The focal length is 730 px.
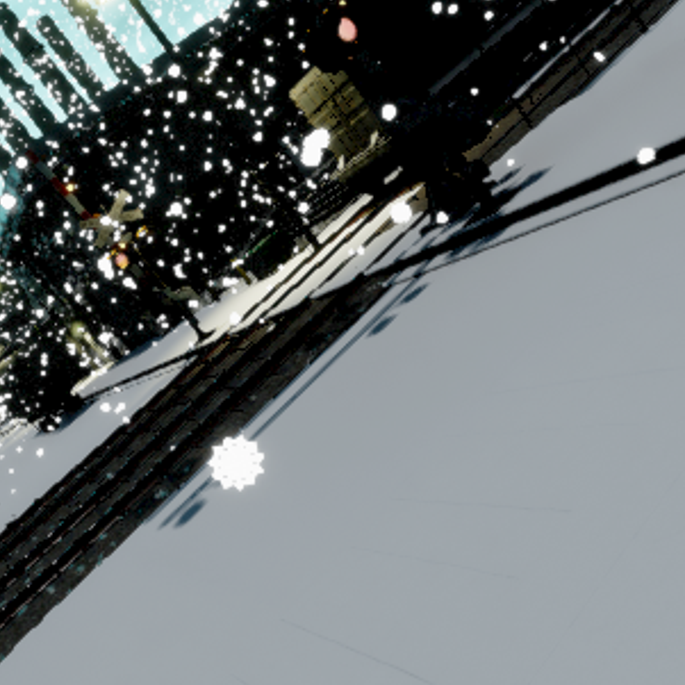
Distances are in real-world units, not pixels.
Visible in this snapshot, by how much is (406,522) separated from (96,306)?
38.1 meters

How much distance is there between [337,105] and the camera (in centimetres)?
2147

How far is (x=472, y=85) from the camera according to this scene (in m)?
22.6

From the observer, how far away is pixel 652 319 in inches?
251

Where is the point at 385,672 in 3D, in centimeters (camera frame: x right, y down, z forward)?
(23, 200, 436)

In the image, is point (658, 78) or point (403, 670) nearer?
point (403, 670)

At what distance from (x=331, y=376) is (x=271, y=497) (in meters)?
3.07

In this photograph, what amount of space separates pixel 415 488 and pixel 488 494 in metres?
0.89

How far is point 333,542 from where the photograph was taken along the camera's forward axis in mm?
6222

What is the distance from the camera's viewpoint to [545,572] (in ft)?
14.4

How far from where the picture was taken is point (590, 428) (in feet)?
17.9

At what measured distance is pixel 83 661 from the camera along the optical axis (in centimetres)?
723

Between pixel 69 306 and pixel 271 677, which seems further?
pixel 69 306

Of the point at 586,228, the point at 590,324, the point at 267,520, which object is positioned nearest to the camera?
the point at 590,324

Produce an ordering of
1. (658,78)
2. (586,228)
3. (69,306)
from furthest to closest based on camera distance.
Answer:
(69,306)
(658,78)
(586,228)

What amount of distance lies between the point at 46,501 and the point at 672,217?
14147mm

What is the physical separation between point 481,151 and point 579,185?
24.7 ft

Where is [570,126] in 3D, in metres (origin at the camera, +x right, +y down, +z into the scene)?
(3.64, -3.56, 13.78)

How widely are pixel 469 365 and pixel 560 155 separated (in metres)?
5.65

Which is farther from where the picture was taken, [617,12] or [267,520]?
[617,12]

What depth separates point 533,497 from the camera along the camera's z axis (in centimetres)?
514

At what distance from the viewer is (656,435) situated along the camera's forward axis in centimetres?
498

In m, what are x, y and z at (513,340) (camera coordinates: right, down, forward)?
(1.60, 0.03, 7.77)
